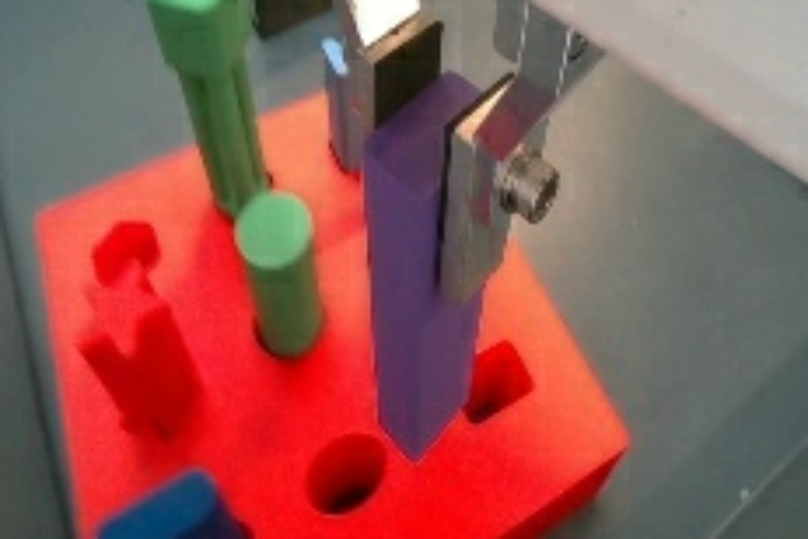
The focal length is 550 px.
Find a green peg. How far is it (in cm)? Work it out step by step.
Position in the image: (274, 236)
Opposite edges: (250, 277), (312, 271)
Size in pixels = √((312 − 250)² + (277 − 271)²) = 62 px
Real size ≈ 2.6 cm
Depth = focal length × real size / size in pixels = 550 × 2.6 / 62 = 23.1 cm
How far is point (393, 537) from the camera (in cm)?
23.1
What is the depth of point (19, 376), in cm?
30.4
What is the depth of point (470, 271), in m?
0.13
